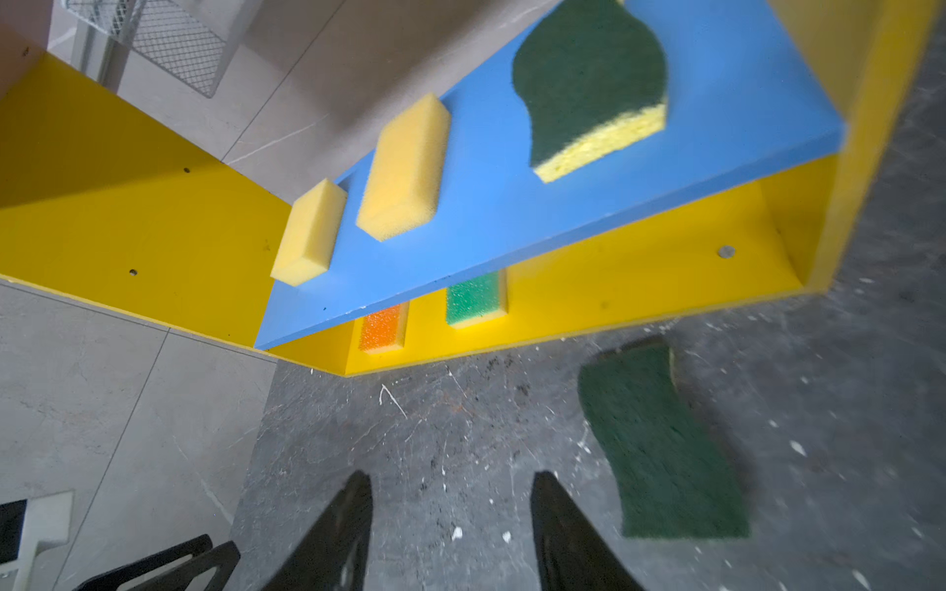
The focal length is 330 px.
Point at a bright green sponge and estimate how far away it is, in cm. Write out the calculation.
Pixel: (478, 296)
Endpoints: (446, 309), (505, 291)
Size in the image = √((505 - 446)² + (309 - 291)²) = 62 px
Actual size ≈ 7.0 cm
Distance from the camera = focal length · actual size / size in the image = 330 · 7.0 / 62 = 37.3 cm
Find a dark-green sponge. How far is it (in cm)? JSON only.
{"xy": [678, 487], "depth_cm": 20.4}
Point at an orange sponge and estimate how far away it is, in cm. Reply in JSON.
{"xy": [382, 327], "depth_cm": 44.1}
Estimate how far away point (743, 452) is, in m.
0.208
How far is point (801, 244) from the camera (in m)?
0.194
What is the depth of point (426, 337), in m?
0.407
